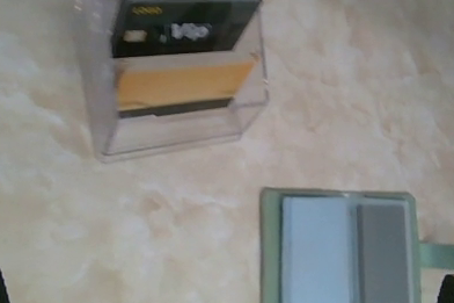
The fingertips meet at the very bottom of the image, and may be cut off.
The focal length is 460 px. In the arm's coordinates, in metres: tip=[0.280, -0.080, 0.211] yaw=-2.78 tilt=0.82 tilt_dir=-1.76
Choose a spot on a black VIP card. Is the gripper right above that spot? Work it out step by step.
Black VIP card: at (160, 21)
Spot straight below the gripper: (52, 248)
Gap right in the picture: about 0.038 m
Gap up in the picture: about 0.127 m
Picture right, in the arm's axes = (cos(yaw), sin(yaw)) = (cos(-2.78), sin(-2.78)) = (-0.935, -0.354)
Picture up, in the arm's axes = (-sin(yaw), cos(yaw)) = (0.354, -0.935)
Move = gap right * picture right + gap up * picture up = 0.038 * (-0.935, -0.354) + 0.127 * (0.354, -0.935) = (0.009, -0.132) m
Target = tip + move = (0.280, -0.080) + (0.009, -0.132) = (0.289, -0.212) m
Length of the move = sqrt(0.009^2 + (-0.132)^2) = 0.132 m
Lined up (within 0.02 m)? 0.132 >= 0.02, so no
